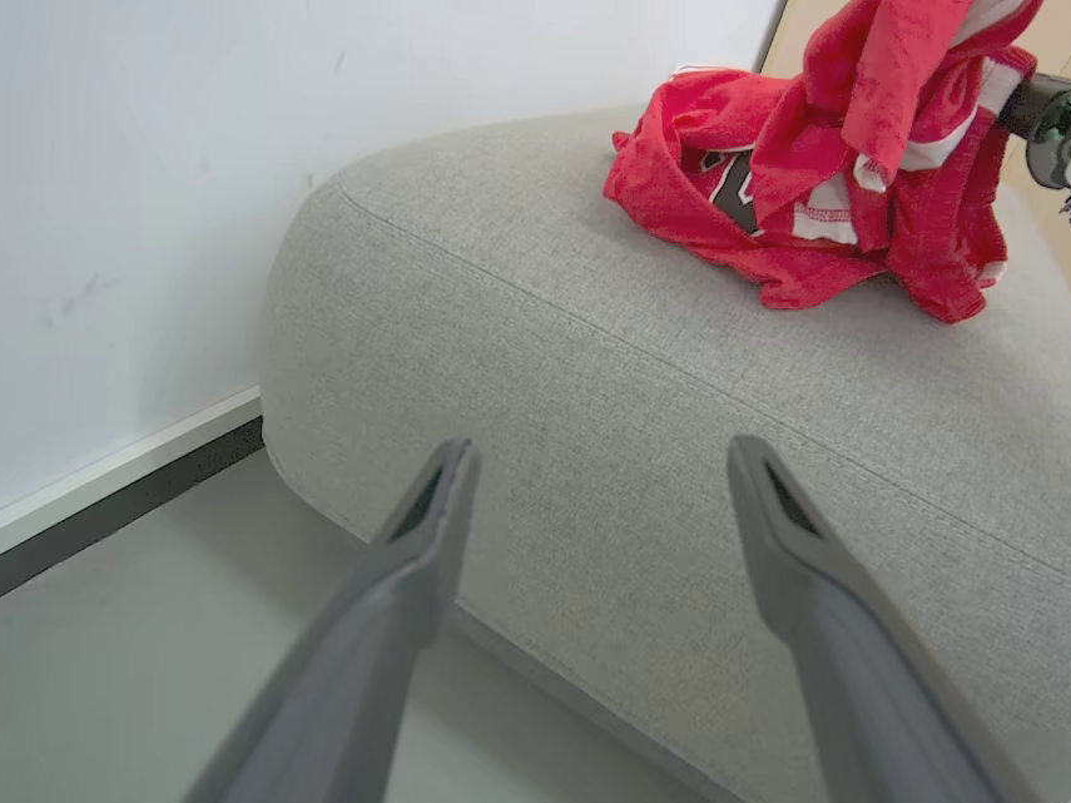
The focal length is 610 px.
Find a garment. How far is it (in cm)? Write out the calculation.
Location: (818, 176)
Edges: (660, 86), (1008, 136)
Size in the image = √((1008 − 660)² + (136 − 86)²) = 352 px
Real size ≈ 17.7 cm
Distance = focal length × real size ÷ size in the image = 610 × 17.7 ÷ 352 = 30.7 cm
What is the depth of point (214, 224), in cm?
45.2
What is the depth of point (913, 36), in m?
0.231
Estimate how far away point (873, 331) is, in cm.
32.6
